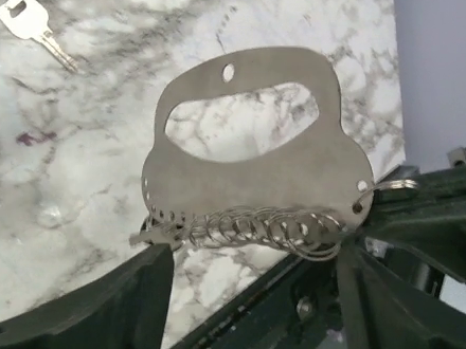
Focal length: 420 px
Drag the key located at <21, 13> horizontally toward the nearest side edge of the frame. Which of its sides is at the back, right or left?
Answer: right
Splitting the image down the middle and listing items per half, on which half's list, left or right, does the key located at <21, 13> not appear?
Answer: right
Looking at a transparency of this image from the side where it reads correctly, is the silver-grey metal plate located at <316, 170> to the right or left?
Answer: right
